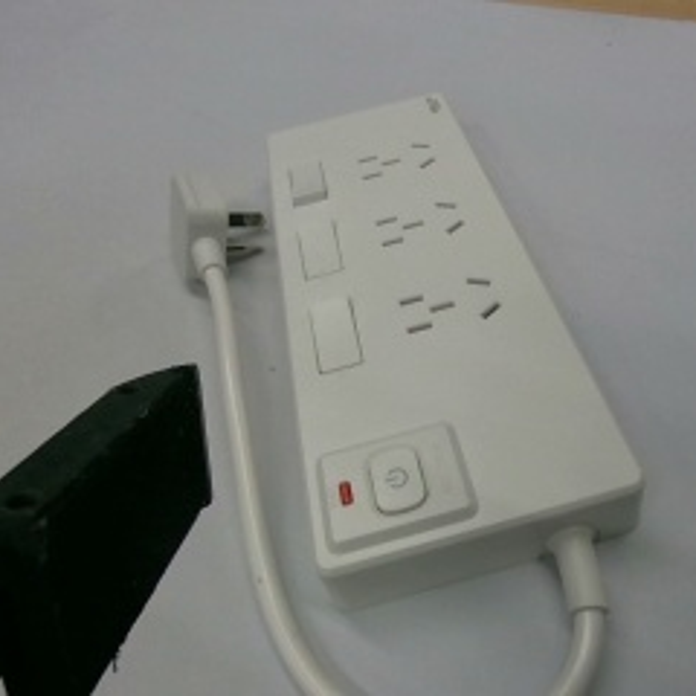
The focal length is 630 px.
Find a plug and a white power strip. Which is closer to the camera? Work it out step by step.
Plug: pixel (201, 218), depth ≈ 24.3 cm
White power strip: pixel (465, 456), depth ≈ 16.7 cm
Depths: 16.7 < 24.3
Closer: white power strip
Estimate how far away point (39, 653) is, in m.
0.061
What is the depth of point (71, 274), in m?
0.283
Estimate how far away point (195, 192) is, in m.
0.251
